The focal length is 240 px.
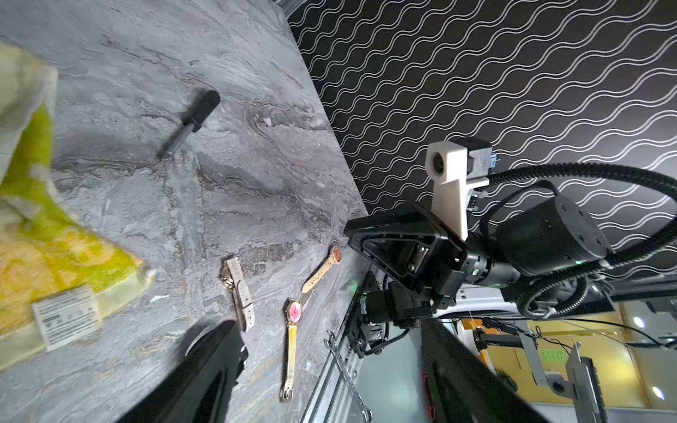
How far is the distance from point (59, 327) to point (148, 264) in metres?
0.07

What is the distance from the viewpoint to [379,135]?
2.443 feet

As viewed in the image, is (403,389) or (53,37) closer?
(53,37)

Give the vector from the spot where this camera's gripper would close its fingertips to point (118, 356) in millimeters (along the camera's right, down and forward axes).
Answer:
(-179, 72, 102)

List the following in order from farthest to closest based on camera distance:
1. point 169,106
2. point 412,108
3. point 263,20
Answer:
point 412,108 → point 263,20 → point 169,106

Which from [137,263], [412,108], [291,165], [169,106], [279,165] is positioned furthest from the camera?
[412,108]

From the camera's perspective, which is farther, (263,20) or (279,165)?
(263,20)

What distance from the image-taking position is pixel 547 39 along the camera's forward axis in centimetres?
52.9

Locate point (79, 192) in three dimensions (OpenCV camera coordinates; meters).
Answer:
(-0.222, -0.006, 0.207)

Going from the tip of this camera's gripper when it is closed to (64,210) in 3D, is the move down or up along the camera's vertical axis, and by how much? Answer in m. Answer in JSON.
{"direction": "up", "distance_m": 0.042}

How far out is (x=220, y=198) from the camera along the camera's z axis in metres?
0.33

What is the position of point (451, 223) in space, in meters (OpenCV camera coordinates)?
(0.115, 0.021, 0.230)

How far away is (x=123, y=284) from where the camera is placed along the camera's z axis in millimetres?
210

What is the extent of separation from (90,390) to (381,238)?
0.26 metres

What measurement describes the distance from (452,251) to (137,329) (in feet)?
0.96

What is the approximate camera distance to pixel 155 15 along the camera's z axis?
0.32 m

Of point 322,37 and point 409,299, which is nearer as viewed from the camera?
point 409,299

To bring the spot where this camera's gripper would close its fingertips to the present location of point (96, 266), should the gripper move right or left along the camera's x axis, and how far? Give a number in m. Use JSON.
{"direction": "left", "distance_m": 0.195}

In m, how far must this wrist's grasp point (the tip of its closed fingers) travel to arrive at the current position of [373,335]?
0.49

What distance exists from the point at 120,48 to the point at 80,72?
6.0cm

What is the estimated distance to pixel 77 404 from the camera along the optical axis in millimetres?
173

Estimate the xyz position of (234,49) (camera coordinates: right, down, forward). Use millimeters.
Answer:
(-187, -266, 447)

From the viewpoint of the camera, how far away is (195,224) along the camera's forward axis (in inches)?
11.22

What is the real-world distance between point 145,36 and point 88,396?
0.36 m

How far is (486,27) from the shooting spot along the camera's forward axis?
0.57 m

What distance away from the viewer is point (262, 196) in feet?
1.29

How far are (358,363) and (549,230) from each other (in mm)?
413
